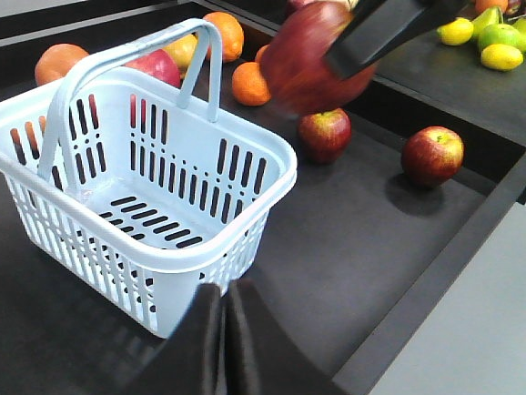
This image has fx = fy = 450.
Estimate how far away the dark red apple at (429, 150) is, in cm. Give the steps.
Real span ≈ 7.3 cm
Edges: (418, 132), (447, 179)
Apparent span = √((447 - 418)² + (179 - 132)²) = 55 px
Depth = focal length · real span / apparent span = 450 · 7.3 / 55 = 59.7 cm
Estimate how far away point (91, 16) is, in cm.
92.3
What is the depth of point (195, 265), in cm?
33.4
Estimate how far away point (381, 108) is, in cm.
76.0
